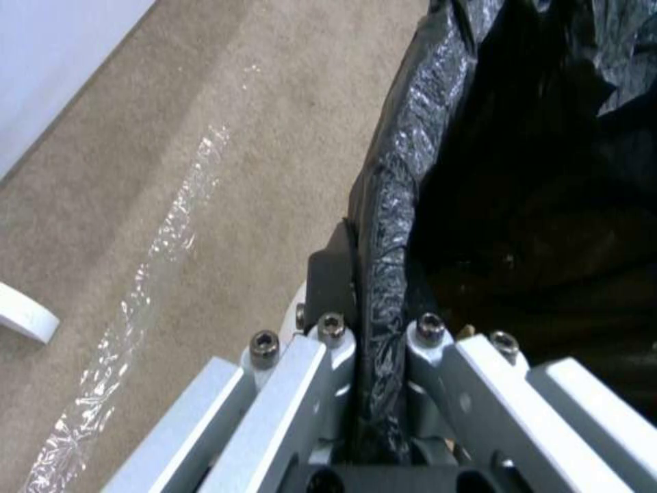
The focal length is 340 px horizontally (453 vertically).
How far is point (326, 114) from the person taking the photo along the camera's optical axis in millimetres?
736

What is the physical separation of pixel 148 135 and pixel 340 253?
1.826 feet

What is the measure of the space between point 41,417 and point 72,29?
1.275ft

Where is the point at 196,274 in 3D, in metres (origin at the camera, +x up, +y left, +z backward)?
(-0.033, 0.201, -0.509)

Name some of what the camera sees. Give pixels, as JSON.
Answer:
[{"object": "bin", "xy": [521, 171]}]

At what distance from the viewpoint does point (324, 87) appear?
76.5cm

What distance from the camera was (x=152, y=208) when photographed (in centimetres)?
51.9

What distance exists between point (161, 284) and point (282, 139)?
1.014ft

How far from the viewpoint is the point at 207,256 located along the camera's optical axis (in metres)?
0.525

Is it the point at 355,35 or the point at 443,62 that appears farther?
the point at 355,35

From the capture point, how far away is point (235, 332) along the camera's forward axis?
50.0 cm

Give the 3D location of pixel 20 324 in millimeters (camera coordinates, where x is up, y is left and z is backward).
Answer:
(-68, 352, -378)

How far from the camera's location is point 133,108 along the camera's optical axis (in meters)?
0.566

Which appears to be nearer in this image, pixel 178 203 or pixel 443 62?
pixel 443 62

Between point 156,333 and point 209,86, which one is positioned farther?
point 209,86

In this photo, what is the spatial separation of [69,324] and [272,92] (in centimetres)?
47.0

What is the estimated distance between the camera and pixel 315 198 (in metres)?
0.644

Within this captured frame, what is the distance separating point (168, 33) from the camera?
0.648 m
